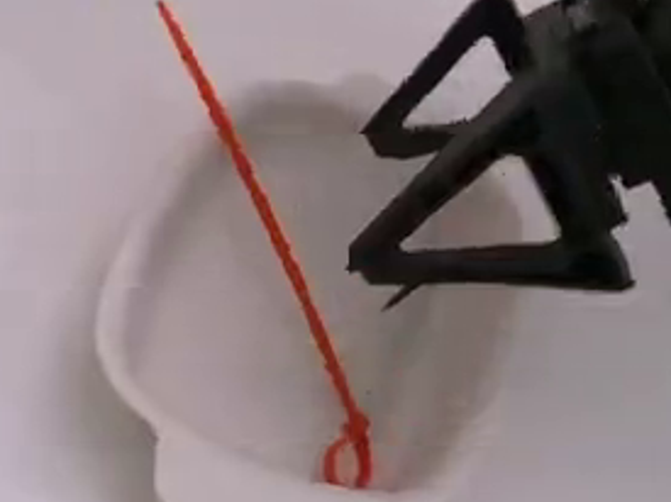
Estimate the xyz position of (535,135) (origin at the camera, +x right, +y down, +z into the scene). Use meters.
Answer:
(0.054, -0.031, 0.255)

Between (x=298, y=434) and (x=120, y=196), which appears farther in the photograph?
(x=120, y=196)

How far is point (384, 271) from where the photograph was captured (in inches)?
11.23

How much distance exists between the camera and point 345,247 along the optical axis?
42.5 centimetres

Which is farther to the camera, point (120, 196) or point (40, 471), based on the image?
point (120, 196)

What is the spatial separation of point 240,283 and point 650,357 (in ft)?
0.65

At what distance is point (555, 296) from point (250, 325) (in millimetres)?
155

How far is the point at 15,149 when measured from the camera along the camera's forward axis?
40.5 cm

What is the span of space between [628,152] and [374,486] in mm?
159

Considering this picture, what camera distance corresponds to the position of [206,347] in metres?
0.37

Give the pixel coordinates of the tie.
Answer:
(264,225)

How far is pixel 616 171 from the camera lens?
0.27 metres

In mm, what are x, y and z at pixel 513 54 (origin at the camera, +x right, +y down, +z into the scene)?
(65, -72, 346)

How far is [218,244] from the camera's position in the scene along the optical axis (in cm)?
40.2

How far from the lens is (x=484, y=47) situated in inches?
19.20

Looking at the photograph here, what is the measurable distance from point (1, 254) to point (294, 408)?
0.13 m

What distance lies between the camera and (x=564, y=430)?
1.315ft

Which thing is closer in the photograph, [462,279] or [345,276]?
[462,279]
